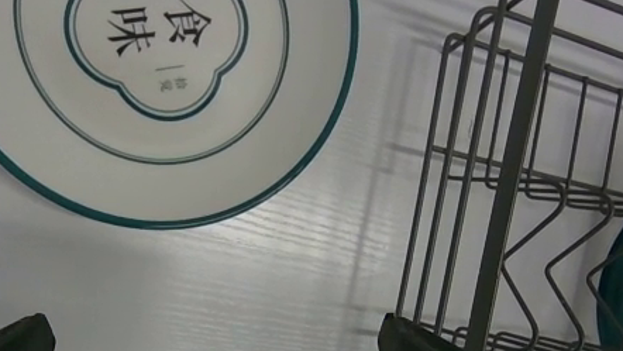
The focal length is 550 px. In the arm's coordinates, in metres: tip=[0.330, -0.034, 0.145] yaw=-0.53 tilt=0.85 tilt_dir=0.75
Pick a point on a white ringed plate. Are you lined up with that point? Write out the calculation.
White ringed plate: pixel (136, 61)
Where the gripper would land if lowered straight down: (139, 277)
Error right in the image ≈ -0.001 m
Error up in the image ≈ 0.105 m
Image right, in the arm's axes = (cos(yaw), sin(yaw)) = (cos(-0.53), sin(-0.53)) = (0.863, -0.506)
Image up, in the arm's axes = (-sin(yaw), cos(yaw)) = (0.506, 0.863)
Move = error right × image right + error up × image up = -0.001 × (0.863, -0.506) + 0.105 × (0.506, 0.863) = (0.052, 0.091) m
Goal = tip + move = (0.330, -0.034) + (0.052, 0.091) = (0.382, 0.057) m
Length of the move = √(0.052² + 0.091²) = 0.105 m
Lined up (within 0.02 m)? 0.105 ≥ 0.02, so no
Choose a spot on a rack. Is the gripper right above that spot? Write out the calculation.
Rack: pixel (515, 130)
Where the gripper would land if lowered straight down: (139, 277)
Error right in the image ≈ 0.134 m
Error up in the image ≈ 0.062 m
Image right, in the arm's axes = (cos(yaw), sin(yaw)) = (cos(-0.53), sin(-0.53)) = (0.863, -0.506)
Image up, in the arm's axes = (-sin(yaw), cos(yaw)) = (0.506, 0.863)
Move = error right × image right + error up × image up = 0.134 × (0.863, -0.506) + 0.062 × (0.506, 0.863) = (0.147, -0.014) m
Goal = tip + move = (0.330, -0.034) + (0.147, -0.014) = (0.477, -0.048) m
Length of the move = √(0.147² + (-0.014)²) = 0.148 m
Lined up (within 0.02 m)? 0.148 ≥ 0.02, so no
